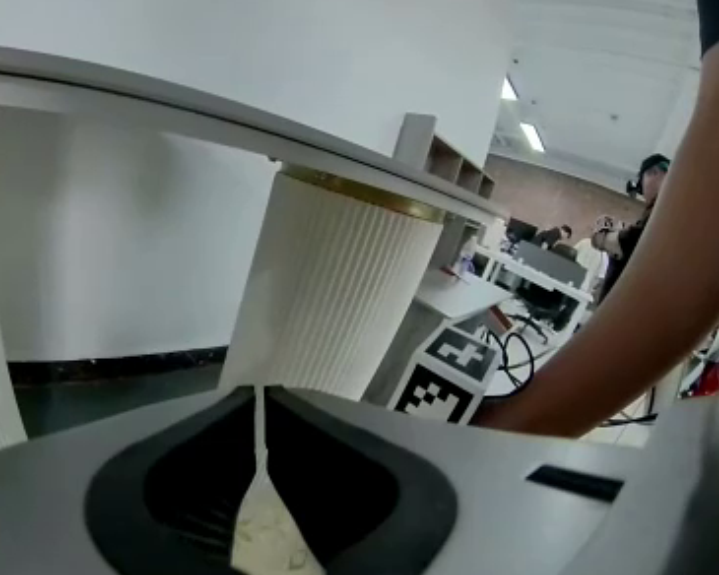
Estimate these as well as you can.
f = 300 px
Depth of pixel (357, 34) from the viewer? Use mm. That's 750 millimetres.
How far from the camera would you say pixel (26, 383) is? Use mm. Maybe 462 millimetres.
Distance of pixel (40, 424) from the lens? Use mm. About 427 millimetres.
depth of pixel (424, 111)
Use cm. Pixel (424, 111) sits about 116.8 centimetres away.
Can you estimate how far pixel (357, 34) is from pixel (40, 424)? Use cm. It comes to 142.5 centimetres.
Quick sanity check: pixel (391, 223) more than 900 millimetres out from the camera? no
